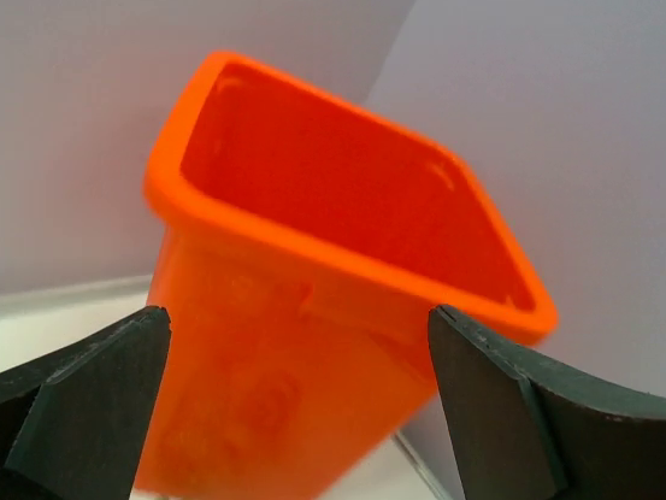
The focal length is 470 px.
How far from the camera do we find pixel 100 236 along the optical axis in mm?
598

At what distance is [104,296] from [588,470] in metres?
0.673

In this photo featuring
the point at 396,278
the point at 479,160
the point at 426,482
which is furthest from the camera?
the point at 426,482

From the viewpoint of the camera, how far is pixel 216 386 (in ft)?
1.116

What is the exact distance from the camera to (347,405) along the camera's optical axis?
14.20 inches

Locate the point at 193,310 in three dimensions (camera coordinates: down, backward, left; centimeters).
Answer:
(3.8, -29.4, 8.8)

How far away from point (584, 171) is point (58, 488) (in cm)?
55.5

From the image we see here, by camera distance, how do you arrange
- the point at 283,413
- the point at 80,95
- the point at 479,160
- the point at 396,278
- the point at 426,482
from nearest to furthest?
1. the point at 396,278
2. the point at 283,413
3. the point at 80,95
4. the point at 479,160
5. the point at 426,482

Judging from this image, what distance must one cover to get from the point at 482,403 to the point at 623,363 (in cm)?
49.7

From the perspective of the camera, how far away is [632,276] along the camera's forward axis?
495 millimetres

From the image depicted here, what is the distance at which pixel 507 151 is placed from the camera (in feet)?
1.884

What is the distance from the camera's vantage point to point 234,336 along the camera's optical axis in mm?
308

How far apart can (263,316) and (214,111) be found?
24.4cm

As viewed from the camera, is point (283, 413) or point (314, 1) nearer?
point (283, 413)

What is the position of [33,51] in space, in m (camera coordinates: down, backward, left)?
(-0.179, -0.416, 0.270)

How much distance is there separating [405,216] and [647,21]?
0.982ft

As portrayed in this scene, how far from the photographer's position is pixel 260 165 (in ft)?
1.700

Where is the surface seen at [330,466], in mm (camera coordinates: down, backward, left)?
(196, -420, 2)

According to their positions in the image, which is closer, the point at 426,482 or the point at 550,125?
the point at 550,125

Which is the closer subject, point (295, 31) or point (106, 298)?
point (295, 31)

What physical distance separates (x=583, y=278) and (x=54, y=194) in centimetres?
60.0

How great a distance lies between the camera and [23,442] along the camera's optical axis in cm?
7.6

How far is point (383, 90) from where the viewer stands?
0.694 meters
